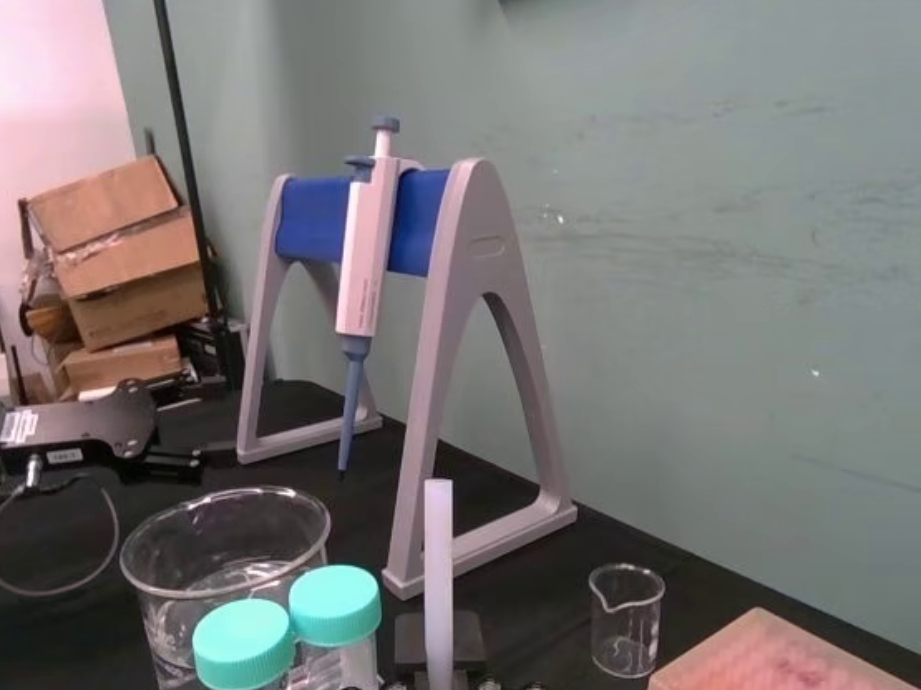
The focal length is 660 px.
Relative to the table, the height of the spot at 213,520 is 10.6 cm.
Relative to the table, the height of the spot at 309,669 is 10.1 cm.
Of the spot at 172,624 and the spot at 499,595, the spot at 172,624 is higher.
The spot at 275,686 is 10.8 cm above the table.
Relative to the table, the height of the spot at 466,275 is 20.6 cm.
